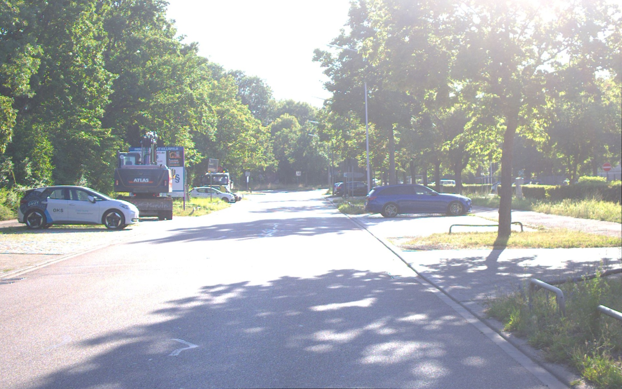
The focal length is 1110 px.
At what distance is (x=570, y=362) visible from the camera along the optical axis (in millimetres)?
9075

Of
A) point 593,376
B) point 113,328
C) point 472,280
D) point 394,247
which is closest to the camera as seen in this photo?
point 593,376

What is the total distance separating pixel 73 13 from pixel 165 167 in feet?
38.4

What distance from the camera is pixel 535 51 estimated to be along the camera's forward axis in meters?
25.0

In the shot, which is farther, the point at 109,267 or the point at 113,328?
the point at 109,267

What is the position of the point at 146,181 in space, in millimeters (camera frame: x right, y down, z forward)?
(-7382, -408, 50486)

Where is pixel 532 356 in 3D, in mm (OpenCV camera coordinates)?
(1997, 1474, 9932)

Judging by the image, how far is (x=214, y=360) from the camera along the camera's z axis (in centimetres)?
955

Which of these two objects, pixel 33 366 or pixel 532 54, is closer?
pixel 33 366

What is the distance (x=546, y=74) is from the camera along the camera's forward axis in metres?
26.1

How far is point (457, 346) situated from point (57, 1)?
52.1 m

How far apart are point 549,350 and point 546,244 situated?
586 inches

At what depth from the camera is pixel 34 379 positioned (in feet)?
28.4

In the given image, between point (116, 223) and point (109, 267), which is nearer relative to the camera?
point (109, 267)

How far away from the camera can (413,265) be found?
21557 mm

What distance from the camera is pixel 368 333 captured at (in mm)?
11394

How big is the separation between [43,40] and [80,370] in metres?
46.4

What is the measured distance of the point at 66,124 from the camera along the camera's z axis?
61.4 m

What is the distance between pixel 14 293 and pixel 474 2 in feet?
50.6

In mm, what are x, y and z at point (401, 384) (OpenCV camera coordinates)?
(701, 1466, 8430)

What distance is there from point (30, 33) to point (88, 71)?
12.1 ft

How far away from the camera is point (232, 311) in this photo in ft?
43.7

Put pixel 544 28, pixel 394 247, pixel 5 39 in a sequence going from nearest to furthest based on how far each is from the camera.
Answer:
pixel 544 28
pixel 394 247
pixel 5 39
